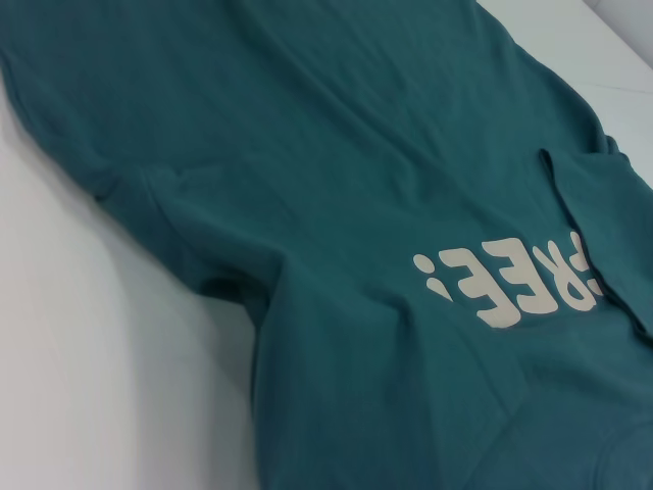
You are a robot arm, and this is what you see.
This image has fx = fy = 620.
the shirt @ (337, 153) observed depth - 37.1 cm
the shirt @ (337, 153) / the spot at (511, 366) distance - 15.8 cm
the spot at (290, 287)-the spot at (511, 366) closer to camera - The spot at (290, 287)
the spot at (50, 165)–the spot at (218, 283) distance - 9.1 cm
